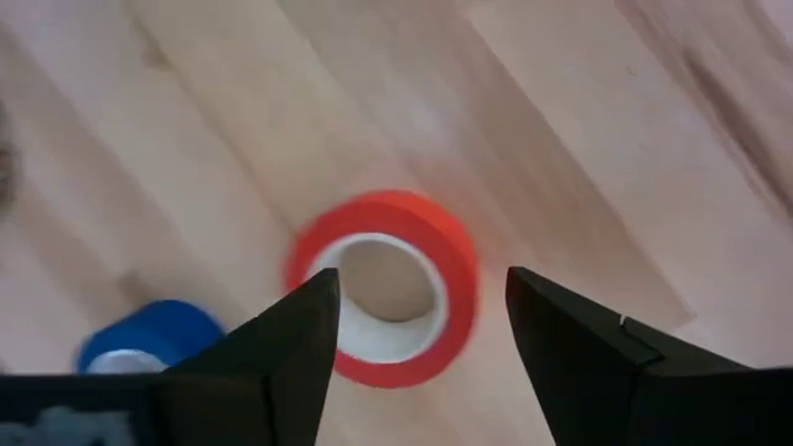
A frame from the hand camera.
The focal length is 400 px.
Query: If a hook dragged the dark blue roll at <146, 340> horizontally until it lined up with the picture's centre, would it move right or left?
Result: Right.
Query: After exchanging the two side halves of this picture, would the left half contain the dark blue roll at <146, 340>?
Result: No.
